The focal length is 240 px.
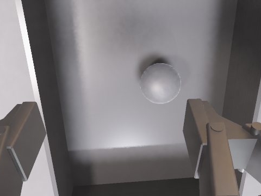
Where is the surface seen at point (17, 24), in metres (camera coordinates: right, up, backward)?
(-0.106, 0.069, -0.227)

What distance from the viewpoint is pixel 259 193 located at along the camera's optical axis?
1.091 ft

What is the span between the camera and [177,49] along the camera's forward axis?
0.795 feet

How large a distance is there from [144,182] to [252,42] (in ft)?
0.668

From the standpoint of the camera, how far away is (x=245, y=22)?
0.216 metres

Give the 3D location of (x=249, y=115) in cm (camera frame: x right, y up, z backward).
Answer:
(10.9, -1.6, -21.7)

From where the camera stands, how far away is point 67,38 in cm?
23.2

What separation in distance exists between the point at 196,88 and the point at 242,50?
60 mm

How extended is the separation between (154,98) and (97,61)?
0.228ft

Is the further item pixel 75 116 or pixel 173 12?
pixel 75 116

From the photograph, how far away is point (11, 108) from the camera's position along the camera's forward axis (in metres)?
0.259

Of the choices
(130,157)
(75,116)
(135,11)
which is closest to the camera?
(135,11)

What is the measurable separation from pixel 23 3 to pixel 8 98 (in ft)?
0.402

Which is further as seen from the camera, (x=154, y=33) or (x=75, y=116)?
(x=75, y=116)

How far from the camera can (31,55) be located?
0.178 meters

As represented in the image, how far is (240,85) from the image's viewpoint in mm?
231

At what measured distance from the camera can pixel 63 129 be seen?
10.47 inches
